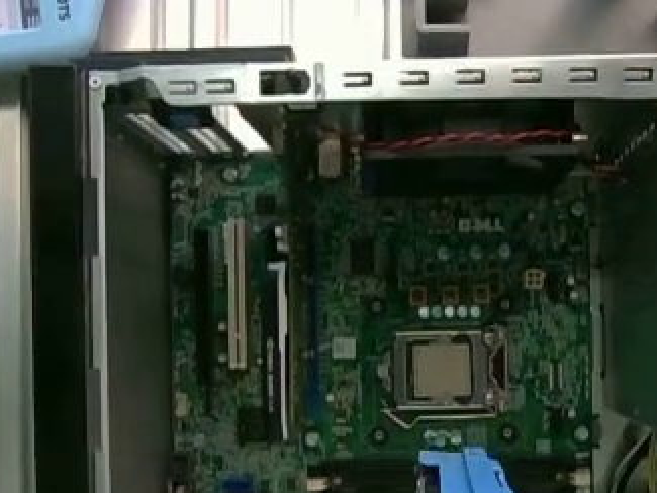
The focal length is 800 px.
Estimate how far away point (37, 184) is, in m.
0.31
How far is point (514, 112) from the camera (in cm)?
32.1
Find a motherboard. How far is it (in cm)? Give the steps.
Location: (358, 328)
Edges: (174, 360), (591, 360)
Size in pixels = 591 - 174 = 417 px
Actual size ~ 24.1 cm
Depth = focal length * actual size / size in pixels = 800 * 24.1 / 417 = 46.2 cm
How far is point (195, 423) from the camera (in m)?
0.46
